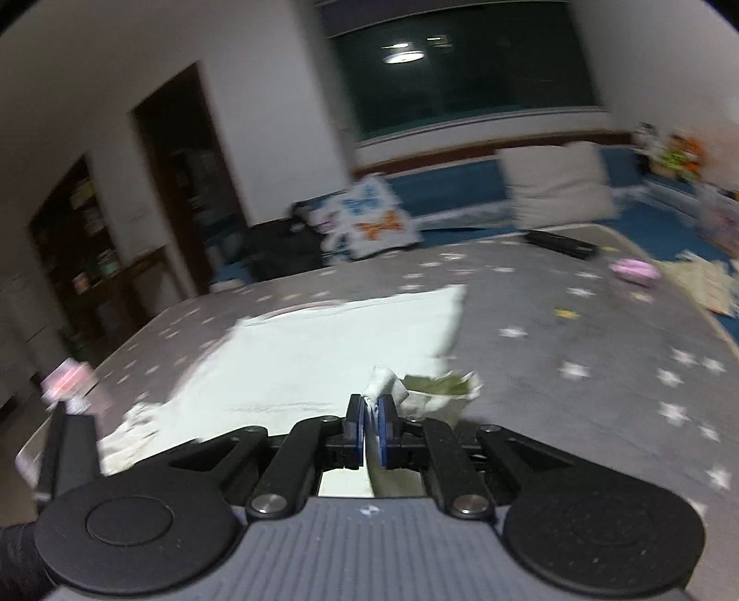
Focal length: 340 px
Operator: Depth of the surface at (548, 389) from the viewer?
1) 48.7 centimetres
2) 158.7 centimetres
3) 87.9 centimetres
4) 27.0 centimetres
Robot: 4
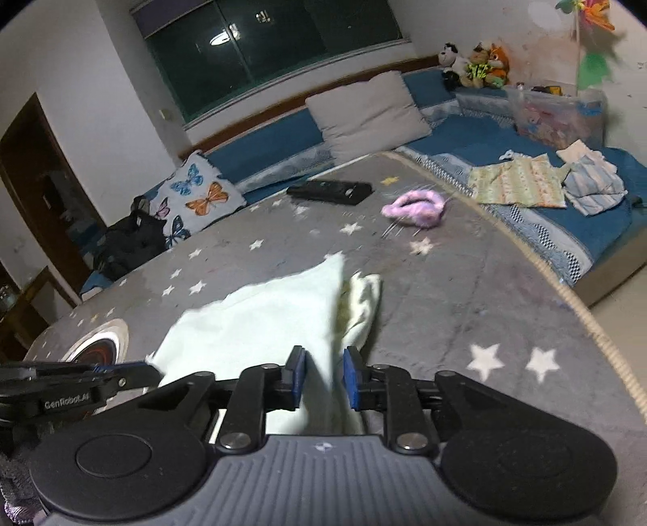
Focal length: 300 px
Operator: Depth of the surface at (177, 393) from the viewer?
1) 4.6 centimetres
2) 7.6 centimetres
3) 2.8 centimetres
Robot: 2
